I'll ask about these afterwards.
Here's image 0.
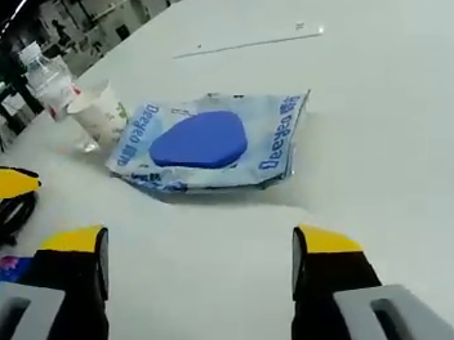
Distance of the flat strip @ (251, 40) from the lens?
16.2 inches
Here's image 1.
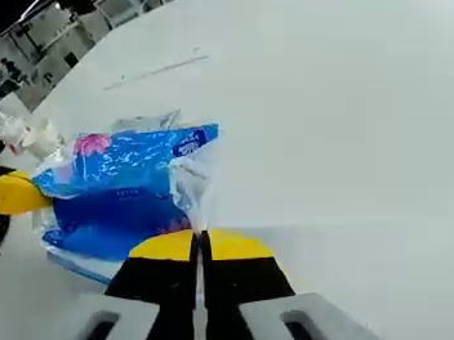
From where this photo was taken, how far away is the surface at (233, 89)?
13.7 inches
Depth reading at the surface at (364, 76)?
10.1 inches
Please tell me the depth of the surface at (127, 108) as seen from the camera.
17.6 inches
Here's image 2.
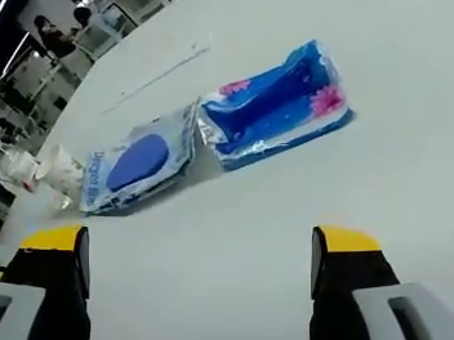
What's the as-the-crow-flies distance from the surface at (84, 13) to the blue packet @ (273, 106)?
127.1 inches
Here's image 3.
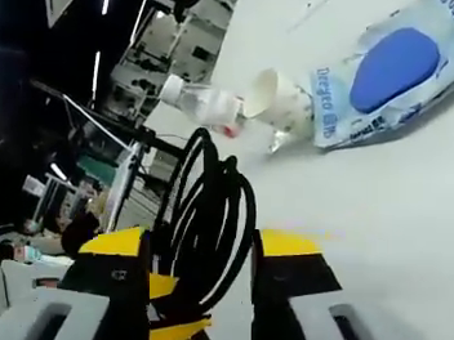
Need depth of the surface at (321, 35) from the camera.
14.4 inches
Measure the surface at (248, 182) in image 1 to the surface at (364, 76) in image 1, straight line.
6.6 inches
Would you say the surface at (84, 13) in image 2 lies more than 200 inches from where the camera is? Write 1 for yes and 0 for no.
0
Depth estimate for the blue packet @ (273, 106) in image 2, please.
9.6 inches
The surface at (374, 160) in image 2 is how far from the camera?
6.8 inches
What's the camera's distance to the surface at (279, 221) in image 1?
8.3 inches
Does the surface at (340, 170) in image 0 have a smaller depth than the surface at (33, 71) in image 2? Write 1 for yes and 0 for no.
1
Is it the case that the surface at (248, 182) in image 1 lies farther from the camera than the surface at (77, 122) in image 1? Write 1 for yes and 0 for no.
0
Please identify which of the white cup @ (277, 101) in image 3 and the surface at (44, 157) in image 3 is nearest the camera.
the white cup @ (277, 101) in image 3
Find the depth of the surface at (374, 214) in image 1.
7.0 inches
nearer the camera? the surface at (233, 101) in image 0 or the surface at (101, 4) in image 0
the surface at (233, 101) in image 0
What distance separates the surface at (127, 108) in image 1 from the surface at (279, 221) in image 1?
13.9 inches
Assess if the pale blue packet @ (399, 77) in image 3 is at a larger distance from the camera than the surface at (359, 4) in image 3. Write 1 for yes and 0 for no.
0
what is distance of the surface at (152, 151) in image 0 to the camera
11.1 inches
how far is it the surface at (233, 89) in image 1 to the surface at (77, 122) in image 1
14.5 inches
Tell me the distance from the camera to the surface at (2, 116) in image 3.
27.5 inches
